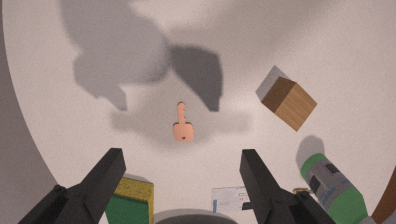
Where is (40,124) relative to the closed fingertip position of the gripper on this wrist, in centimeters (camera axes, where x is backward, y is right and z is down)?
(-7.3, -23.2, -1.6)

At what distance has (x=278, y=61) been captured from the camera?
0.554ft

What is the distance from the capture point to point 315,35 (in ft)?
0.52

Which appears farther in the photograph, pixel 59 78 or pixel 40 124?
pixel 40 124

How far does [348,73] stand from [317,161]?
0.13 metres

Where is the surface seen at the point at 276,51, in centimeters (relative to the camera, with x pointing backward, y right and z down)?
(-16.6, 8.2, -6.3)

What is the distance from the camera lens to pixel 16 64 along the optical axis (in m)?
0.16

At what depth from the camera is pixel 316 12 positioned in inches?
5.81

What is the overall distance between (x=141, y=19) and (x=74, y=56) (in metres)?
0.09

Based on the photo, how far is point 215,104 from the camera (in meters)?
0.18

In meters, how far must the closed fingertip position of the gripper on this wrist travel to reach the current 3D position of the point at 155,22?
0.13

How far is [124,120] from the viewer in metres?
0.19

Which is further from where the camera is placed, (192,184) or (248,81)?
(192,184)

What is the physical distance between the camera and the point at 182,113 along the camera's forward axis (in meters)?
0.18

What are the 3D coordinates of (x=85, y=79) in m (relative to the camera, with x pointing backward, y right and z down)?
(-0.175, -0.131, -0.037)

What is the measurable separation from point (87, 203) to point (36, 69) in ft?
0.74

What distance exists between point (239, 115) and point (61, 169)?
0.29m

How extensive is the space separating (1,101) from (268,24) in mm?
583

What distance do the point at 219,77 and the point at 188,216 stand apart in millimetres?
214

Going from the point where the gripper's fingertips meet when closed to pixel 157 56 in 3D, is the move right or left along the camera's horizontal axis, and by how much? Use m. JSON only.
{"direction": "left", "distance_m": 0.029}

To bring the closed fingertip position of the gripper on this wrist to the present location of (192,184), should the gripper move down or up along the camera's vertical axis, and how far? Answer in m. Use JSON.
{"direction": "down", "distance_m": 0.062}

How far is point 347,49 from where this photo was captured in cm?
16.0

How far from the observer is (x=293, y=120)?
152mm

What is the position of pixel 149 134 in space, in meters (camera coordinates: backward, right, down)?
(-0.196, -0.056, 0.025)

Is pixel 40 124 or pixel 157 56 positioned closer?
pixel 157 56
